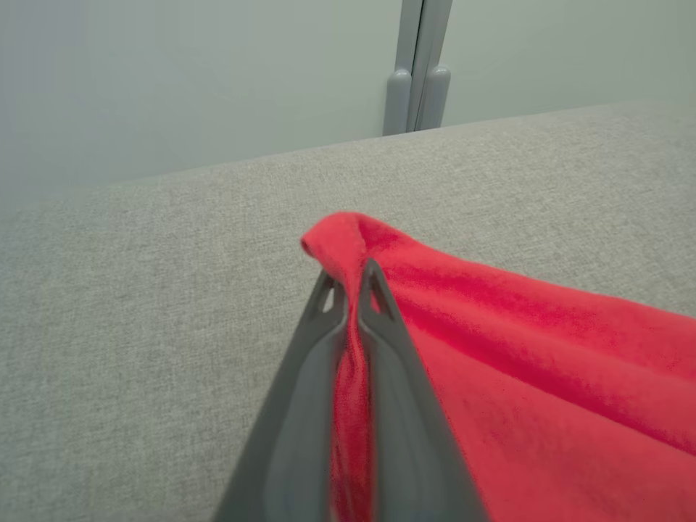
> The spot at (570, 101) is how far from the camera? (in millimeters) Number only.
655
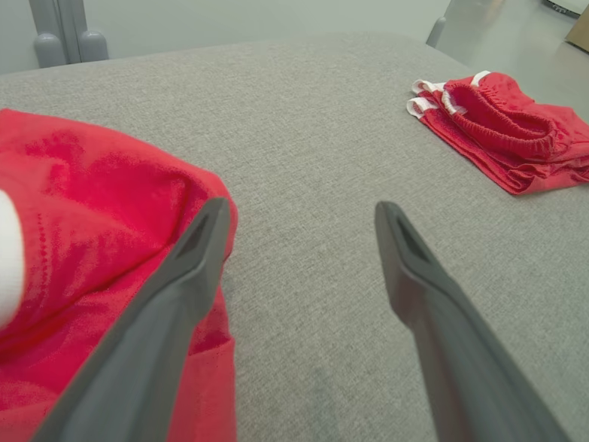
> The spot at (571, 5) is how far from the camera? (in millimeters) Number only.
2422
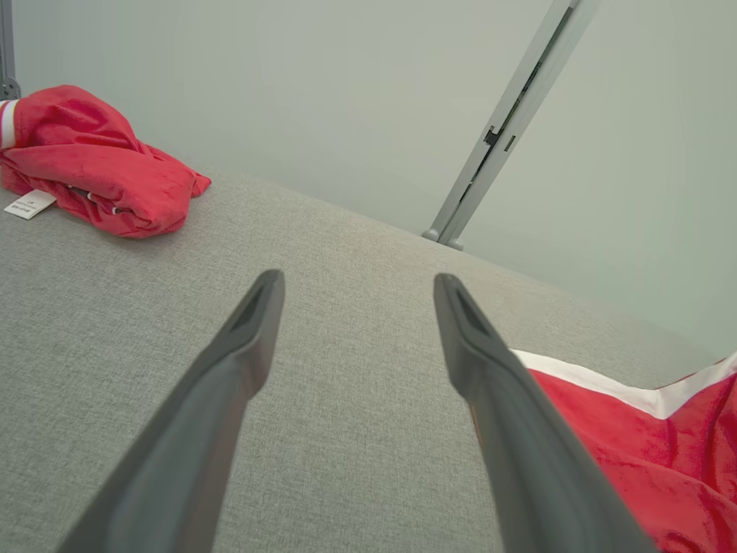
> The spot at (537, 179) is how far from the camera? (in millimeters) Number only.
826
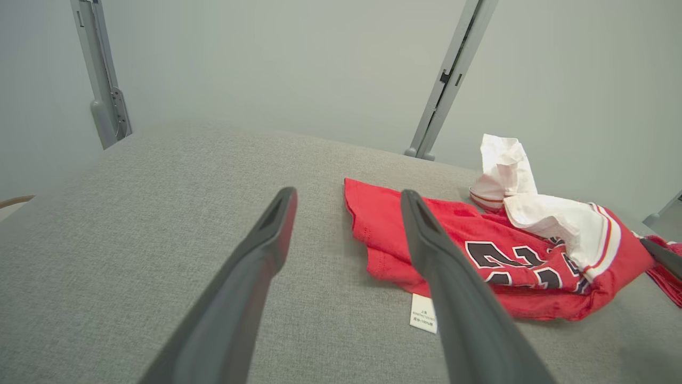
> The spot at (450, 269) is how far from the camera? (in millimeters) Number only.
70
